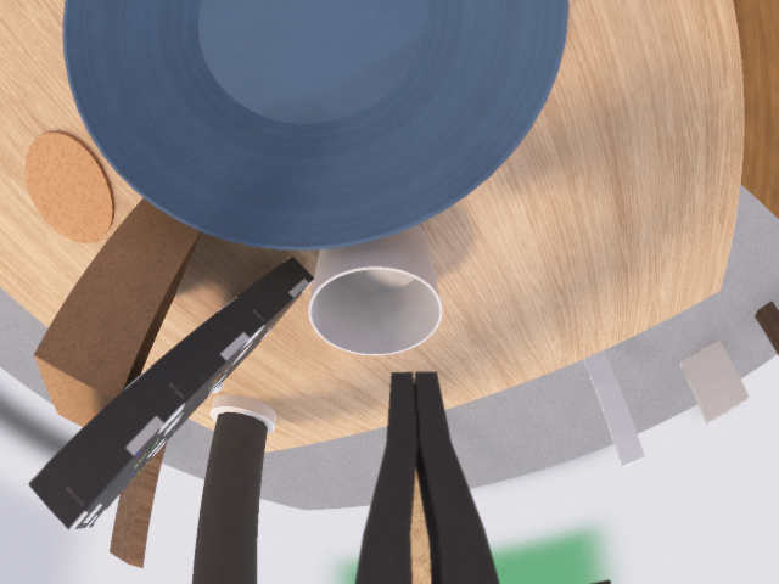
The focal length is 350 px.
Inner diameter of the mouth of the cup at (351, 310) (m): 0.07
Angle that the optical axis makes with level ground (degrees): 45
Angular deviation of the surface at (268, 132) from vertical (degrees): 42
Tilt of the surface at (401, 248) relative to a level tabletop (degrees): 89
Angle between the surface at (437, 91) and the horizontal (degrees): 49
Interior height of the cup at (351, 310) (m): 0.06
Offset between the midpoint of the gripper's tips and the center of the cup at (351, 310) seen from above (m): 0.04
